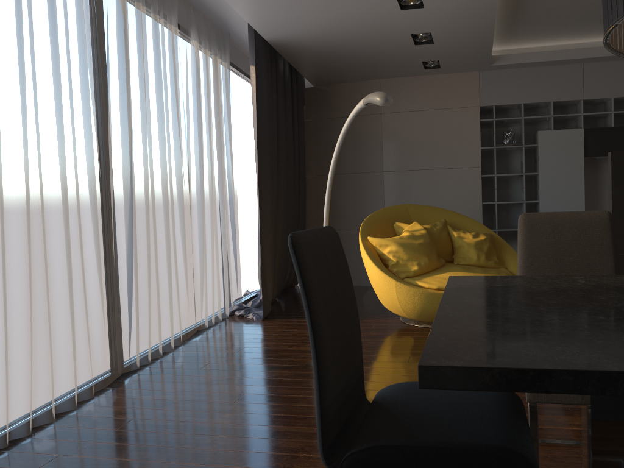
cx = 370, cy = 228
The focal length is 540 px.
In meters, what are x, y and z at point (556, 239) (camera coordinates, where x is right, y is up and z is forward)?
(0.75, -0.05, 2.17)

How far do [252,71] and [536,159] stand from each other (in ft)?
11.3

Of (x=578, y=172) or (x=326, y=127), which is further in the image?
(x=326, y=127)

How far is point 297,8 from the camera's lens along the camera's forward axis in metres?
4.01

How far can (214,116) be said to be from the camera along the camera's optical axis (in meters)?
4.84

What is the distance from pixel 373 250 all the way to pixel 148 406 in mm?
2150

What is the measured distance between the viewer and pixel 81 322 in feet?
9.49

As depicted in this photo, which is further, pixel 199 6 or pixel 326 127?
pixel 326 127

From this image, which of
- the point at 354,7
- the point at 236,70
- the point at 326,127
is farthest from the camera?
the point at 326,127

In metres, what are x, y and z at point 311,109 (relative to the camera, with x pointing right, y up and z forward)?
(-0.75, 1.50, 6.75)

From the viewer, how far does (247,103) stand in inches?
236

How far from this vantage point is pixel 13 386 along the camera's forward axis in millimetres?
2430

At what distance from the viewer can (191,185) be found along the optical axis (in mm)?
4381

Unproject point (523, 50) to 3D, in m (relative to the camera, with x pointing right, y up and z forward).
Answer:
(1.71, 1.99, 5.98)

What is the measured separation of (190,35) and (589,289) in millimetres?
3958

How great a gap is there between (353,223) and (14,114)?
14.6 ft

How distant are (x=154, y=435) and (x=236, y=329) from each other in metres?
2.05

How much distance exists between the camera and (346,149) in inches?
260

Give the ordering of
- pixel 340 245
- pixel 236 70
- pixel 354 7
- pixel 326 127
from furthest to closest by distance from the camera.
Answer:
pixel 326 127 → pixel 236 70 → pixel 354 7 → pixel 340 245

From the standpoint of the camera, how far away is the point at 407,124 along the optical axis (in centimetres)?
637

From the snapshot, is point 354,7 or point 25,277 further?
point 354,7

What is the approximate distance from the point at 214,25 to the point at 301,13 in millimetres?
1192

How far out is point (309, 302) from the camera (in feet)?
4.10
